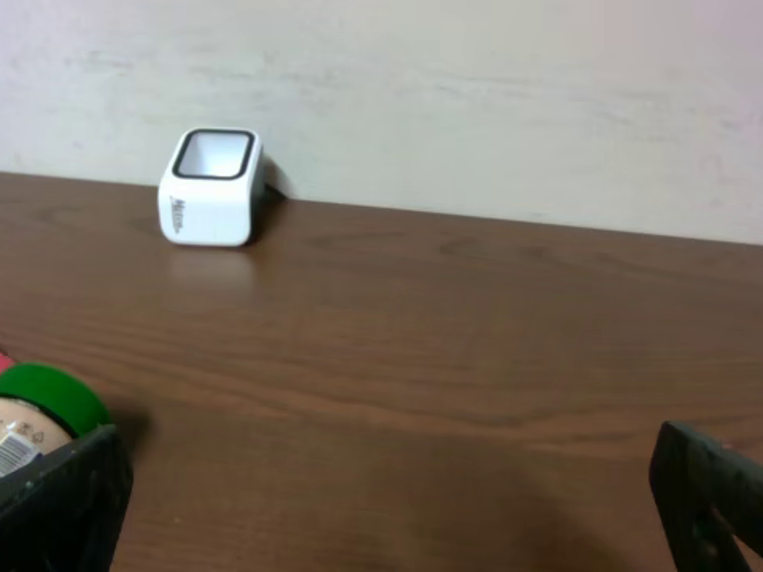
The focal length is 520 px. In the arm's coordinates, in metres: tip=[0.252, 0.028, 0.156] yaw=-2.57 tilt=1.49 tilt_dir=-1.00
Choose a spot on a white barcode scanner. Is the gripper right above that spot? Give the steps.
White barcode scanner: pixel (210, 185)
Spot straight below the gripper: below the image
Gap right in the image ≈ -0.163 m
Gap up in the image ≈ 0.400 m
Image right, in the arm's axes = (cos(yaw), sin(yaw)) = (cos(-2.57), sin(-2.57)) = (-0.841, -0.541)
Image up, in the arm's axes = (-sin(yaw), cos(yaw)) = (0.541, -0.841)
Move = gap right × image right + gap up × image up = -0.163 × (-0.841, -0.541) + 0.400 × (0.541, -0.841) = (0.353, -0.248) m
New position = tip + move = (0.252, 0.028) + (0.353, -0.248) = (0.605, -0.220) m
Length of the move = √(0.353² + (-0.248)²) = 0.431 m
Lined up (within 0.02 m)? 0.431 ≥ 0.02, so no
